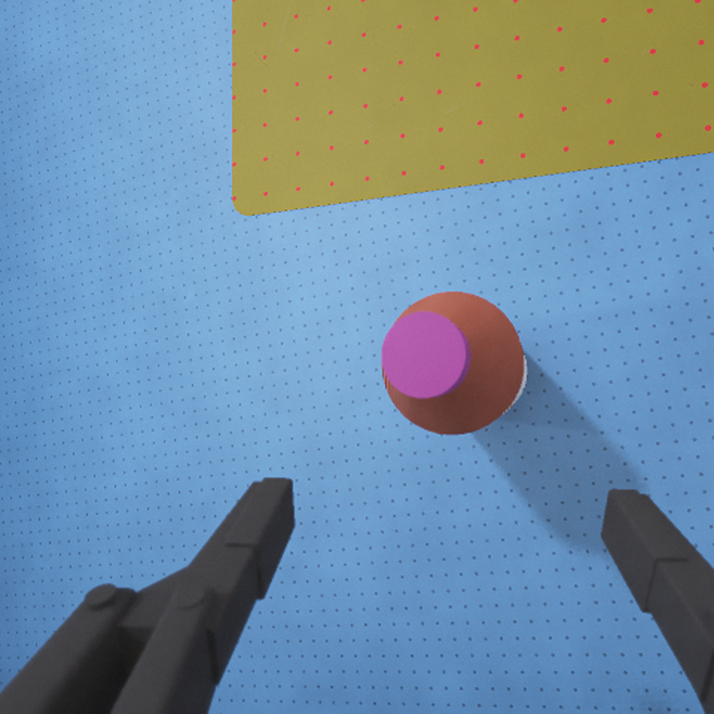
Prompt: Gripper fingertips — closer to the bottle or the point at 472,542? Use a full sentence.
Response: From the fingertips, the nearer of the bottle and the point at 472,542 is the bottle.

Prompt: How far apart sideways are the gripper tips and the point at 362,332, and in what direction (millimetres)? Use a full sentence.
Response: The left/right displacement of the point at 362,332 relative to the tool tip is 55 mm to the left.

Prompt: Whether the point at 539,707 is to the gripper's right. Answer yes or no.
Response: yes

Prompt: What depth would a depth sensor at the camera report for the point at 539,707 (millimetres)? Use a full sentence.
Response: The camera sees the point at 539,707 at a depth of 303 mm.

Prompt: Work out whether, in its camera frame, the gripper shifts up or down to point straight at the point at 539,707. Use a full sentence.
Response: To aim directly at the point at 539,707, the end effector must shift, in its own camera frame, down.

